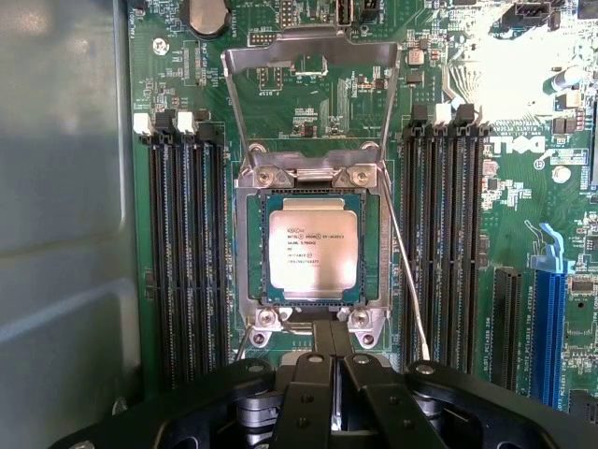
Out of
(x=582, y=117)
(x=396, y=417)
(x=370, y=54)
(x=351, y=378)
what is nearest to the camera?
(x=396, y=417)

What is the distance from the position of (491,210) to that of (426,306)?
57 millimetres

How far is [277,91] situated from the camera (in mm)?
178

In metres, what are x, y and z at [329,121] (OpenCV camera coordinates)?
(0.015, -0.052, 0.179)

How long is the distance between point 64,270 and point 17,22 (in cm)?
8.4

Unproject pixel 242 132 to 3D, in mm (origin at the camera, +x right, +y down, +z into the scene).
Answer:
(-27, -47, 179)

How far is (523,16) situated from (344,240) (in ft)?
0.418

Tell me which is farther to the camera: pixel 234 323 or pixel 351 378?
pixel 234 323

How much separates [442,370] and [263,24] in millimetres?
167

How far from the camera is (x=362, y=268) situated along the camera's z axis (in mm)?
178

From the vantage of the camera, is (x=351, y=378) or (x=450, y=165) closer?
(x=351, y=378)

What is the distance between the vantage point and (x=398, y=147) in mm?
178

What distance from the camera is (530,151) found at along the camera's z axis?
0.578ft

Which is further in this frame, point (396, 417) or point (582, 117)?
point (582, 117)

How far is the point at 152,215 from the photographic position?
181 mm

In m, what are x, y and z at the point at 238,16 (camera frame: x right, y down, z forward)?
(-0.029, -0.102, 0.176)

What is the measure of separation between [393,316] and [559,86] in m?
0.135

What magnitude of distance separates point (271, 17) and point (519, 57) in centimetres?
11.9

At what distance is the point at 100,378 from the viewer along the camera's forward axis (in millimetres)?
166

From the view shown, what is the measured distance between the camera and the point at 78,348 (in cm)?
14.9

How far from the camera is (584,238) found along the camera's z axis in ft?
0.587

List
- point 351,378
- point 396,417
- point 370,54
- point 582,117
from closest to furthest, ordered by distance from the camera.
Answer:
point 396,417, point 351,378, point 370,54, point 582,117

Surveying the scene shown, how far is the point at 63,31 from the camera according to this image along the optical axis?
0.137m
